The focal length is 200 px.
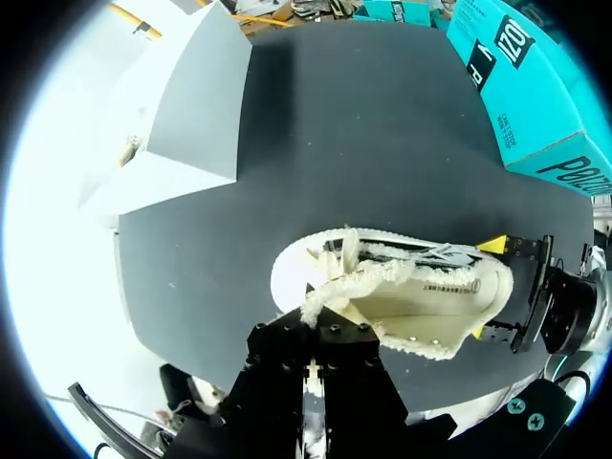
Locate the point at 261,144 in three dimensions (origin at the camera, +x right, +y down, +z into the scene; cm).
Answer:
(-6.6, -11.8, 24.1)

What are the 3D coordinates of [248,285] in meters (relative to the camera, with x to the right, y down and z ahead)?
(-0.082, 0.065, 0.248)

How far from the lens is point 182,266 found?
278 mm

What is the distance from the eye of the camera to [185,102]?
139 mm

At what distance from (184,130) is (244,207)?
12.5cm

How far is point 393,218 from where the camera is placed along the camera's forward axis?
0.207 metres

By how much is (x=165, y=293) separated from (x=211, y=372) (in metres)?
0.173

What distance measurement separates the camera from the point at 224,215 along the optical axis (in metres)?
0.254

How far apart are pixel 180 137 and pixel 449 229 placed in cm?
29.6

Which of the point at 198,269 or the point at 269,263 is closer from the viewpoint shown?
the point at 269,263

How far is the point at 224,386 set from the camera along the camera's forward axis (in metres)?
0.276

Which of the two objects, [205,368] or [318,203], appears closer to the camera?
[318,203]

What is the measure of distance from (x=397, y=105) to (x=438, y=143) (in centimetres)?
7.0

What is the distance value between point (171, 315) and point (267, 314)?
0.727ft

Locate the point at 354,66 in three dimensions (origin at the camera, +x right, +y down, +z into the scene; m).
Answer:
(0.060, -0.239, 0.207)

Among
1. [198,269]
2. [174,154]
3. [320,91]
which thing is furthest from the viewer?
[198,269]

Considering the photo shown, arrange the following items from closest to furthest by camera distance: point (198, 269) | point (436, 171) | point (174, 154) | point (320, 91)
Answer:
point (174, 154) → point (436, 171) → point (320, 91) → point (198, 269)

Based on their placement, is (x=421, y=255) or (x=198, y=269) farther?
(x=198, y=269)

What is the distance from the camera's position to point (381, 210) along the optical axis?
209 mm

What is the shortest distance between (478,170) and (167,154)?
1.094ft

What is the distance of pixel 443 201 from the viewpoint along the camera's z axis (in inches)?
7.56

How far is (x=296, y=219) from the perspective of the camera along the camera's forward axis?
0.231 m

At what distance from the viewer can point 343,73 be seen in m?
0.212
